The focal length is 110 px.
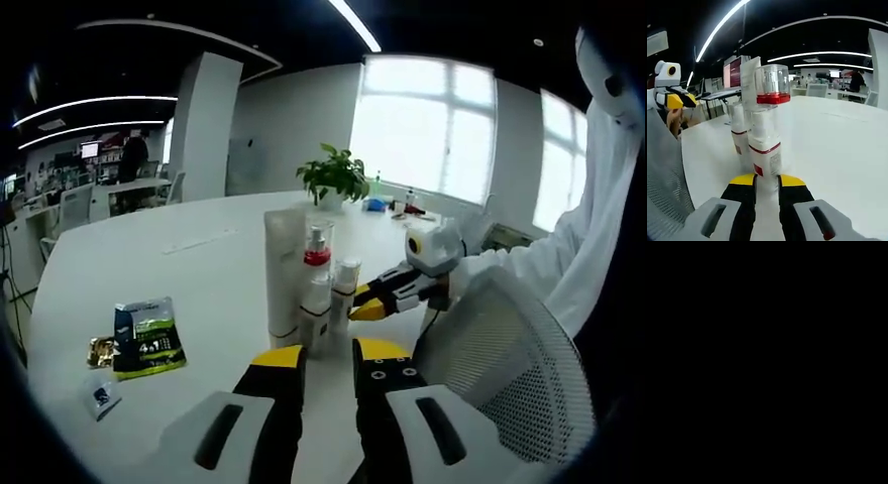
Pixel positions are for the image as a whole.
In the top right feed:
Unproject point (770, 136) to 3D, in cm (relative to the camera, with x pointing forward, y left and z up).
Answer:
(10.0, -0.3, -1.5)

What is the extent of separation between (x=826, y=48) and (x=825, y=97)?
327.2cm

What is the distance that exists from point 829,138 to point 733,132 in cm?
24.7

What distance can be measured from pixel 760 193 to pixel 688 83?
6.084 metres

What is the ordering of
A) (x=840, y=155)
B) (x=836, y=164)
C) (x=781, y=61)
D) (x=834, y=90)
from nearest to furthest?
(x=836, y=164) → (x=840, y=155) → (x=834, y=90) → (x=781, y=61)

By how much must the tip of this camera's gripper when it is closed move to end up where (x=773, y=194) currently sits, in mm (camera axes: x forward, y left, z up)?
(2, 6, -46)

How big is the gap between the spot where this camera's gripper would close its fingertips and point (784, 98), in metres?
0.089

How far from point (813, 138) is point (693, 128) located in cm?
53.4

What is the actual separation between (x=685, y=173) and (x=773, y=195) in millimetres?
194

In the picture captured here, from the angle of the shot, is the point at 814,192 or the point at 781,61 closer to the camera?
the point at 814,192

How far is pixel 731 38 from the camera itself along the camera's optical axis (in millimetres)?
517

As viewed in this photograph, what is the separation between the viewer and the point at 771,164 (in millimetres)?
106

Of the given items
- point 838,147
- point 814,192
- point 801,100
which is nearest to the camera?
point 814,192

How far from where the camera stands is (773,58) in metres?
4.692

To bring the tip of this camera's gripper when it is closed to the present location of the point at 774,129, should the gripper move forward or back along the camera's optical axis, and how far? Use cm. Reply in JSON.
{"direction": "back", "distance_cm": 2.3}

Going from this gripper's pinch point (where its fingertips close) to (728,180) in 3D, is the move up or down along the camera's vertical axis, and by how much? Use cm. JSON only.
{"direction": "down", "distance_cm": 4.3}

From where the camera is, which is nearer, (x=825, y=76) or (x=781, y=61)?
(x=825, y=76)

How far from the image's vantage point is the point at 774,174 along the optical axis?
0.356ft

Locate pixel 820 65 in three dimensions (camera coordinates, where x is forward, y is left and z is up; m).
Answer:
(4.271, -2.593, 2.762)

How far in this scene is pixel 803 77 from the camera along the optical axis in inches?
193.75

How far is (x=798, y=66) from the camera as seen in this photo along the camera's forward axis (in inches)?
188.73

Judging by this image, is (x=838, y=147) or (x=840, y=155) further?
(x=838, y=147)

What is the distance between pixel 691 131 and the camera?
39.8 centimetres

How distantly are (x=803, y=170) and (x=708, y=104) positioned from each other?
5.795ft

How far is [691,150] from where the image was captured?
9.95 inches

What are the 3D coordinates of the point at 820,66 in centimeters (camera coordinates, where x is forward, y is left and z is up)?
(428.5, -262.1, 271.5)

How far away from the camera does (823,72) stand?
4.229 meters
